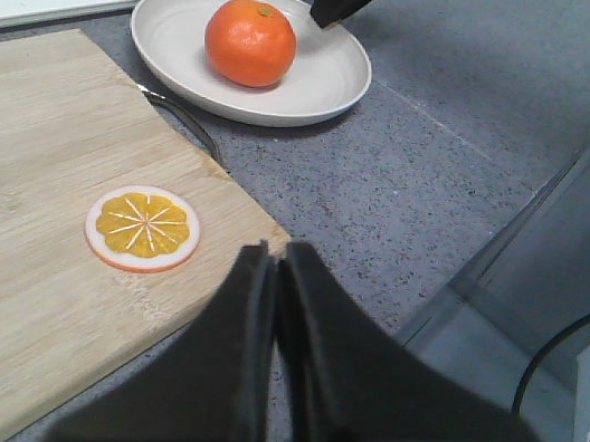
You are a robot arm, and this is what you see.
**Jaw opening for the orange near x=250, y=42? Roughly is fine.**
7 centimeters.

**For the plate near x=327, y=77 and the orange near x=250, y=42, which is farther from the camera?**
The plate.

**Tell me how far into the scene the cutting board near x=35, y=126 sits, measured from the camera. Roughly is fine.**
33 centimeters.

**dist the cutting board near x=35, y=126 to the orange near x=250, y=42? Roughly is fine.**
16 centimeters.

